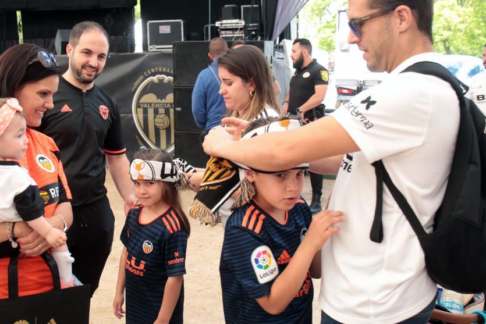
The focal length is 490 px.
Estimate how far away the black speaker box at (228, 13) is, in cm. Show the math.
Edges: (220, 12), (239, 12)
Actual span ≈ 36.5 cm
Span in pixels = 239 − 220 = 19 px
Distance = focal length × actual span ÷ span in pixels = 490 × 36.5 ÷ 19 = 941.3 cm
